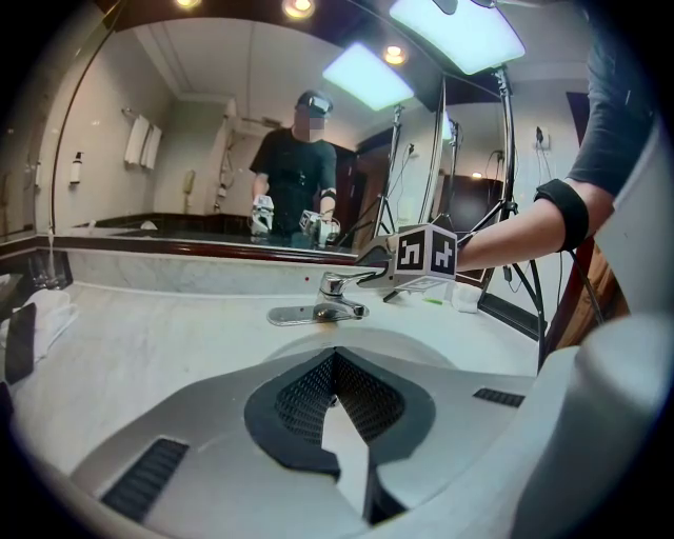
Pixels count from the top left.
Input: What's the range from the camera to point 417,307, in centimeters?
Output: Point 417,307 appears at a camera distance of 52.5 centimeters.
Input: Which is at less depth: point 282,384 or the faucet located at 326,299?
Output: Out of point 282,384 and the faucet located at 326,299, closest to the camera is point 282,384.
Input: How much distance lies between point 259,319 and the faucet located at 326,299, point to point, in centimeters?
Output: The segment joining point 259,319 and the faucet located at 326,299 has a length of 15.2 centimeters.
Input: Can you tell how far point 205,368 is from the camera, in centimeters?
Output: The z-distance from the camera to point 205,368 is 17.0 centimeters.
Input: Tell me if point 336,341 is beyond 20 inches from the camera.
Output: no
